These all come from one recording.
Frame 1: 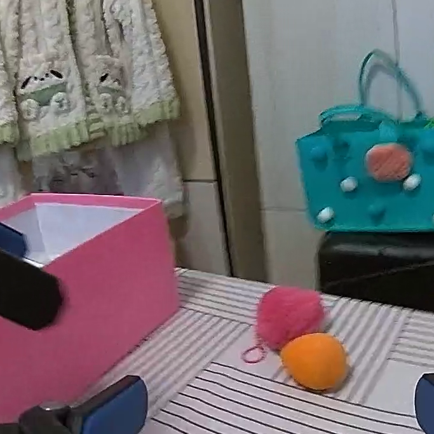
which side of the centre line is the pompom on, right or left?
Right.
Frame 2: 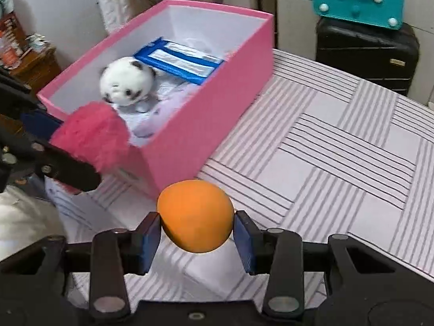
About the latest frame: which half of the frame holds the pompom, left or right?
Left.
